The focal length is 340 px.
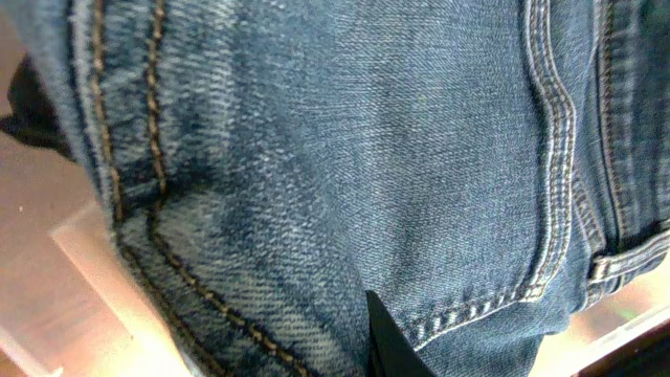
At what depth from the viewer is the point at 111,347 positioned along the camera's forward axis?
10.51 inches

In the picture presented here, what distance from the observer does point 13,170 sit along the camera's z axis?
227 millimetres

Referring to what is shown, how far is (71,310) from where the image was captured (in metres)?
0.25

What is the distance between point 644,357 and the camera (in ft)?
1.18

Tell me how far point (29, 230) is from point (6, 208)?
0.02 metres

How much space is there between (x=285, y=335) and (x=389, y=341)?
0.82 inches

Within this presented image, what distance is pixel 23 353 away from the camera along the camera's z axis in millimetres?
255

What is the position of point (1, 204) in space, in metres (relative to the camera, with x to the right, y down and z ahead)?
(-0.229, 0.010, 0.230)

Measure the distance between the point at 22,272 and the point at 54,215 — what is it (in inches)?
1.97

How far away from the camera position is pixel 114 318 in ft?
0.86

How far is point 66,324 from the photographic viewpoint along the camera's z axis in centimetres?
25.6

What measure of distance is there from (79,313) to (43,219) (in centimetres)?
7.7

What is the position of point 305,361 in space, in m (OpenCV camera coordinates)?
(-0.006, 0.034, 0.068)

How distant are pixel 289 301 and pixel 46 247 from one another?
0.26 metres

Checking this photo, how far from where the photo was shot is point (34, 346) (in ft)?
0.84

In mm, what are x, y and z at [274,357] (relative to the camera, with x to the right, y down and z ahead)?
(-12, 32, 64)

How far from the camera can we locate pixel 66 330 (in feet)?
0.84
